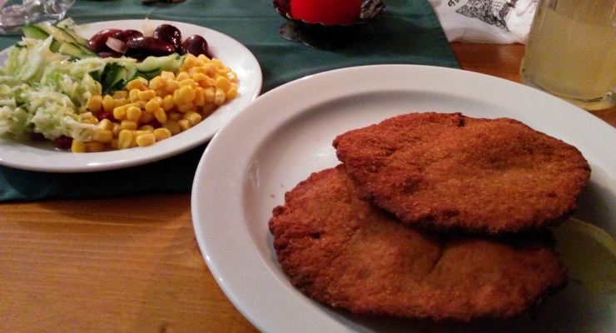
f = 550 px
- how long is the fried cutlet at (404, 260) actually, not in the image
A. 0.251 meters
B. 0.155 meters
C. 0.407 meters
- B
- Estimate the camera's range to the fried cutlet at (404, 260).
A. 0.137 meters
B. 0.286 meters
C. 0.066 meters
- B
